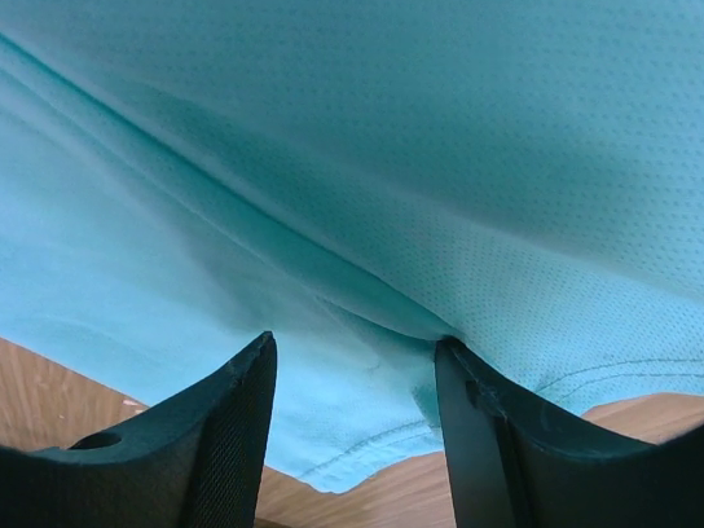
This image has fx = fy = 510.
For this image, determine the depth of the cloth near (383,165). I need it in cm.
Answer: around 10.3 cm
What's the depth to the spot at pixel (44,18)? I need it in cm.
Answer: around 9.5 cm
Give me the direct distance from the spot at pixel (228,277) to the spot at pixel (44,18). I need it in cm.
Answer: around 7.2 cm
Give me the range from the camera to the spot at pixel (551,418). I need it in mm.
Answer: around 84 mm
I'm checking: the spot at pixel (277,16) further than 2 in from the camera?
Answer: yes
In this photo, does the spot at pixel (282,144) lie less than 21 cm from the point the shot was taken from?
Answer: yes
